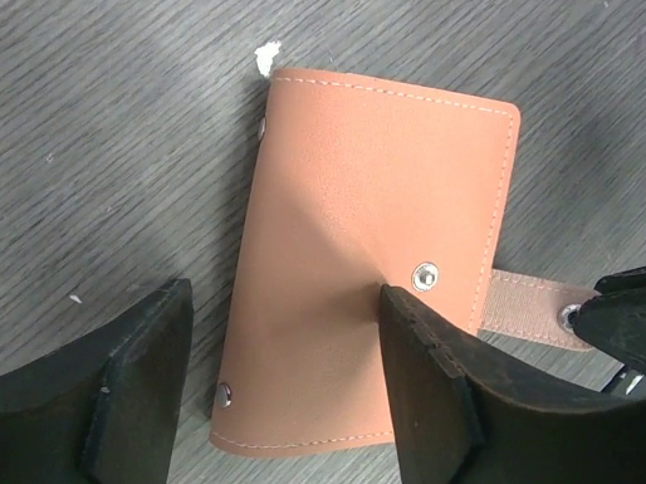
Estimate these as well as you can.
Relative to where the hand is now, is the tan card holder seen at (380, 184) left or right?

right

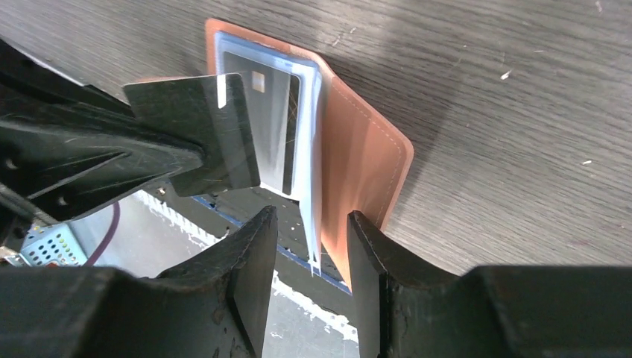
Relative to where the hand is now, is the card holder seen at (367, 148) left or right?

right

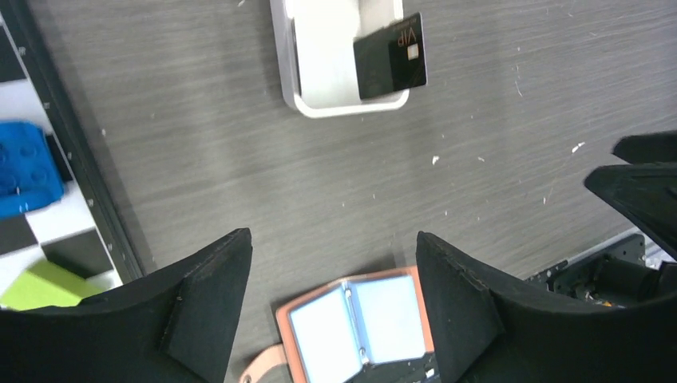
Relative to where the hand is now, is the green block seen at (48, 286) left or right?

left

